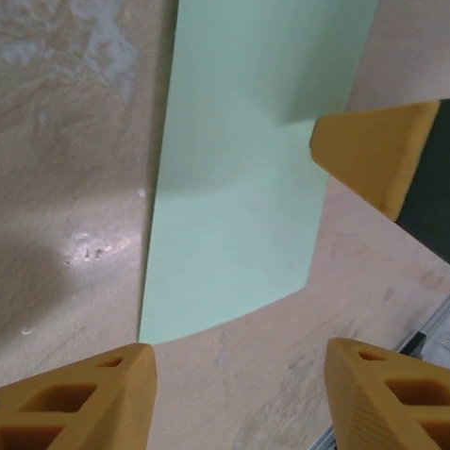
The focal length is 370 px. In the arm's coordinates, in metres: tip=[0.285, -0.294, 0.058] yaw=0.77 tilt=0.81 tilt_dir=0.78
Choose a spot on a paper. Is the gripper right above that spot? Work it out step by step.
Paper: at (266, 65)
Spot straight below the gripper: (145, 288)
Error right in the image ≈ 0.053 m
Error up in the image ≈ 0.065 m
Image right, in the arm's axes = (cos(yaw), sin(yaw)) = (cos(0.77), sin(0.77)) = (0.718, 0.696)
Image up, in the arm's axes = (-sin(yaw), cos(yaw)) = (-0.696, 0.718)
Move = error right × image right + error up × image up = 0.053 × (0.718, 0.696) + 0.065 × (-0.696, 0.718) = (-0.007, 0.084) m
New position = tip + move = (0.285, -0.294) + (-0.007, 0.084) = (0.278, -0.210) m
Distance to move = √((-0.007)² + 0.084²) = 0.084 m
Lined up (within 0.02 m)? 0.084 ≥ 0.02, so no
